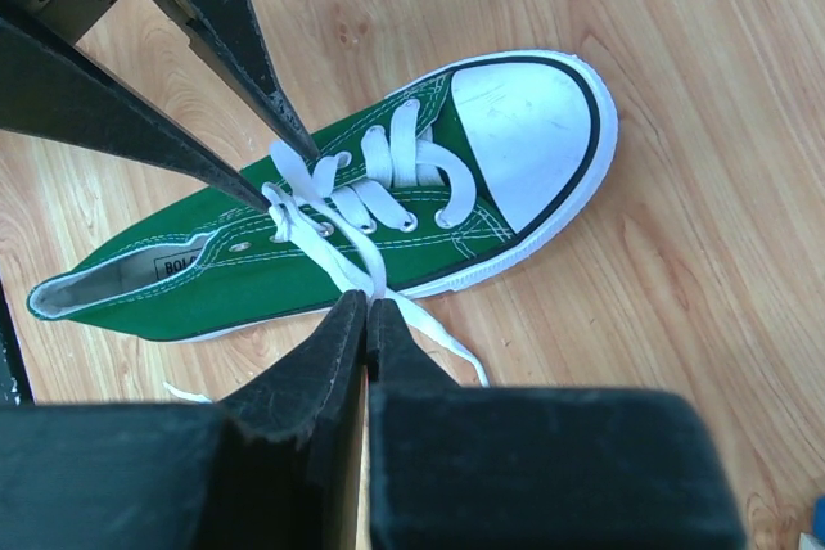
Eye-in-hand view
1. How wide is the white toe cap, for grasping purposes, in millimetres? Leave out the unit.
46
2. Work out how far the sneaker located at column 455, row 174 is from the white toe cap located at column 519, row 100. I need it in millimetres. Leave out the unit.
38
